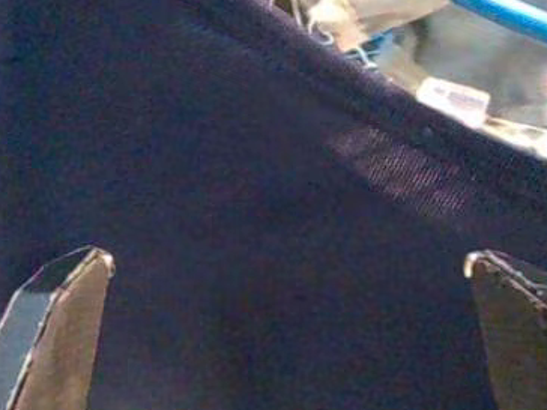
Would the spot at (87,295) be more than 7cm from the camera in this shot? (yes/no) yes
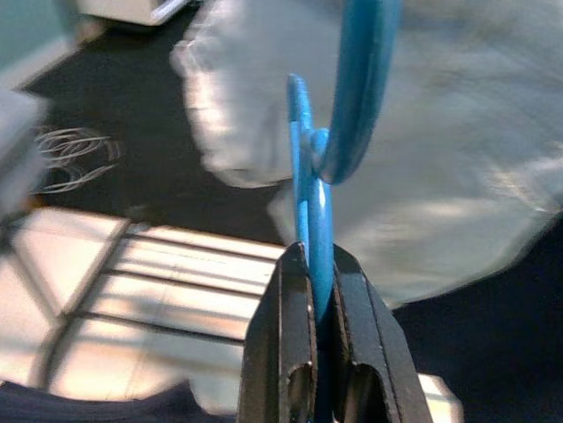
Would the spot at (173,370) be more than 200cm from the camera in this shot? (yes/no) no
